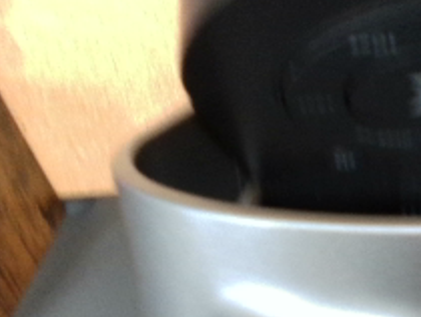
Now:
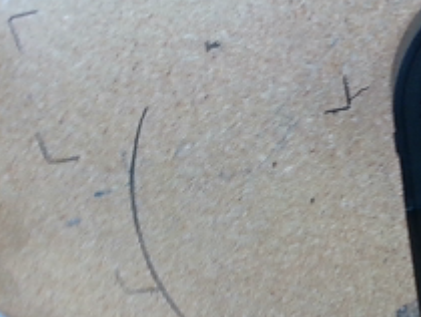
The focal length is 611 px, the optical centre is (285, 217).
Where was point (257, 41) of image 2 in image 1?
out of view
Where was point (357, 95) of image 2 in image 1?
out of view
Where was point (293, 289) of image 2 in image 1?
out of view
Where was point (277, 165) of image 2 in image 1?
out of view
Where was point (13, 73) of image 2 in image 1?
out of view
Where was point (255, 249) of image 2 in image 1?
out of view
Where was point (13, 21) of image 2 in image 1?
out of view
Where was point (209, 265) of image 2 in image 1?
out of view
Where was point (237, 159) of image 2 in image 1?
out of view
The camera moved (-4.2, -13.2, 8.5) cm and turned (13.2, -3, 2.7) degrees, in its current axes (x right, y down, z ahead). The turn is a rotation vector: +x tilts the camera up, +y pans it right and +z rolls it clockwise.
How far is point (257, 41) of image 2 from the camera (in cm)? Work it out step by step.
In image 1: out of view, so can't triangulate
Depth by eye ≈ 31.3 cm
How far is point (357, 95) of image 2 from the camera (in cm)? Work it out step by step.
In image 1: out of view, so can't triangulate
Depth by eye ≈ 32.2 cm
